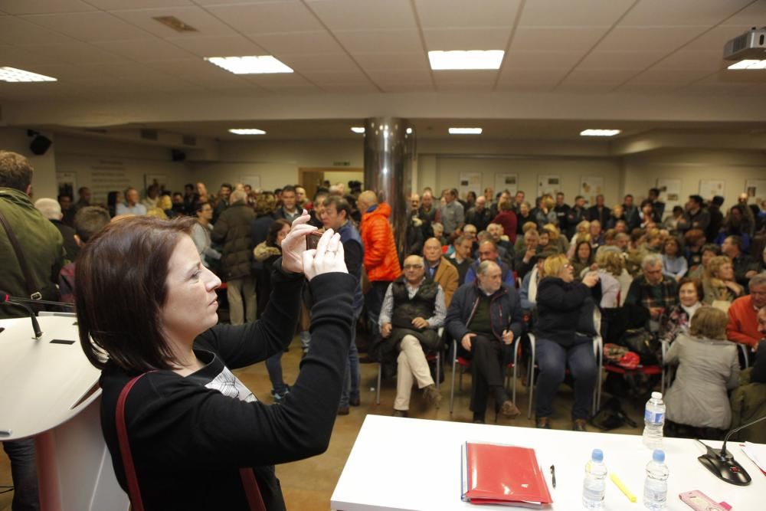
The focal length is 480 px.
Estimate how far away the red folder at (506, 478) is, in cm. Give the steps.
Edges: (461, 489), (549, 489)
Real span ≈ 27.1 cm
Apparent span = 549 − 461 = 88 px
Distance = focal length × real span / apparent span = 480 × 27.1 / 88 = 147.8 cm
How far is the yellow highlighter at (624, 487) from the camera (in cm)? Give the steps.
Edges: (610, 473), (636, 502)
Real span ≈ 12.2 cm
Apparent span = √((636 − 610)² + (502 − 473)²) = 39 px
Distance = focal length × real span / apparent span = 480 × 12.2 / 39 = 150.2 cm
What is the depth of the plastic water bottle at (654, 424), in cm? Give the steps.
Edges: (657, 391), (651, 450)
Real span ≈ 21.2 cm
Apparent span = √((657 − 651)² + (450 − 391)²) = 59 px
Distance = focal length × real span / apparent span = 480 × 21.2 / 59 = 172.5 cm
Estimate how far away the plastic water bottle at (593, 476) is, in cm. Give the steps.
Edges: (598, 448), (591, 510)
Real span ≈ 18.7 cm
Apparent span = √((598 − 591)² + (510 − 448)²) = 62 px
Distance = focal length × real span / apparent span = 480 × 18.7 / 62 = 144.8 cm
